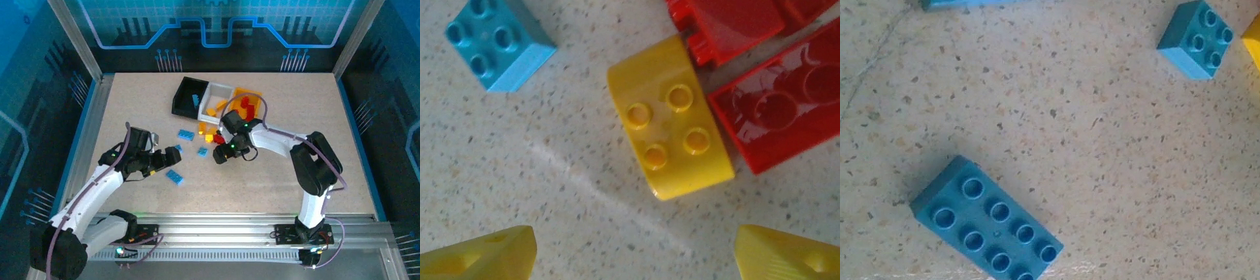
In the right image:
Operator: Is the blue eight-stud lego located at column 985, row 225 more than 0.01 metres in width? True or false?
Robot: true
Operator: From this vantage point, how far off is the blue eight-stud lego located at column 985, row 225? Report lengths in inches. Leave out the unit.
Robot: 6.9
